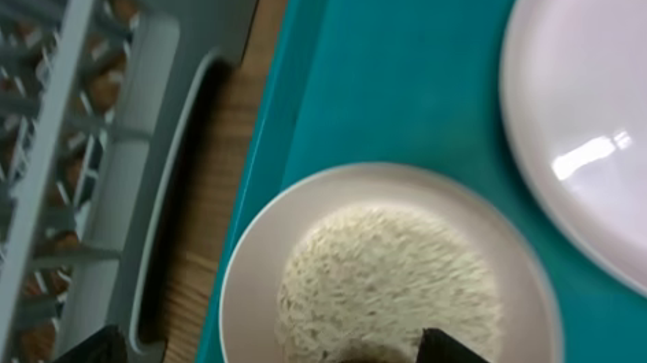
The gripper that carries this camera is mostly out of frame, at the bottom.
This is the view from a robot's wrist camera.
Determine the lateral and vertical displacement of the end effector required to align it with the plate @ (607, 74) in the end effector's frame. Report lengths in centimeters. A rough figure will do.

right 14, up 4

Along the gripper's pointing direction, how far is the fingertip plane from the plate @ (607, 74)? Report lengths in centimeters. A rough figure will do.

11

